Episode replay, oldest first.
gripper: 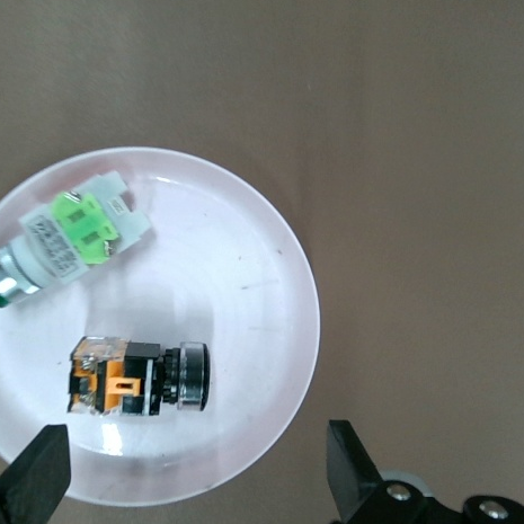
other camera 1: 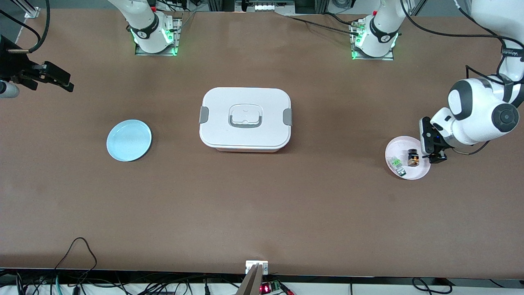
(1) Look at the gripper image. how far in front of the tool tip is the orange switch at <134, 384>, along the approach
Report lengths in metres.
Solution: 0.041 meters
